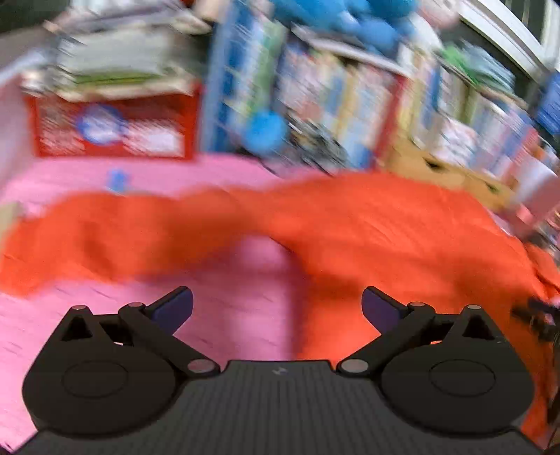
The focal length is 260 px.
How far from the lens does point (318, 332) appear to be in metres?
0.195

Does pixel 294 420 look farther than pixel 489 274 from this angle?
No

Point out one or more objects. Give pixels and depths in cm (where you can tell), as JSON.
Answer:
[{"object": "orange garment", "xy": [385, 227]}, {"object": "red box", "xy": [115, 125], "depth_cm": 35.4}]

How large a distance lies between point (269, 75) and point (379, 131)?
237 mm

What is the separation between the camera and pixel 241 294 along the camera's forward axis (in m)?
0.241

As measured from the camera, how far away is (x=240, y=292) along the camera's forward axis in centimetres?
24.3

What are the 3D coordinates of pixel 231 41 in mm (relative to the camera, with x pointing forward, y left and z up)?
(314, 71, 274)

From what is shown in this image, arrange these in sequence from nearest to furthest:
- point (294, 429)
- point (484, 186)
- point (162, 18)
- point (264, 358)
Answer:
point (294, 429) → point (264, 358) → point (162, 18) → point (484, 186)

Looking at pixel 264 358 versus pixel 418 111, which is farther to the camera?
pixel 418 111

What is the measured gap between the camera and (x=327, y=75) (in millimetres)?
396

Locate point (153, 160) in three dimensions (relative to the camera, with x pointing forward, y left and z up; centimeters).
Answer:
(39.9, 21.4, 11.3)

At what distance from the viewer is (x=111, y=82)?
25.7 cm

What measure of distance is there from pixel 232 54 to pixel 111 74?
18.1 cm

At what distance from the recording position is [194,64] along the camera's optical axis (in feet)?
1.059

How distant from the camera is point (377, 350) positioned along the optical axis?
65 mm

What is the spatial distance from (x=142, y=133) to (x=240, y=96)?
173 mm

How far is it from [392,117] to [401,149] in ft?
0.228

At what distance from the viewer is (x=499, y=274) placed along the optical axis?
0.855 ft
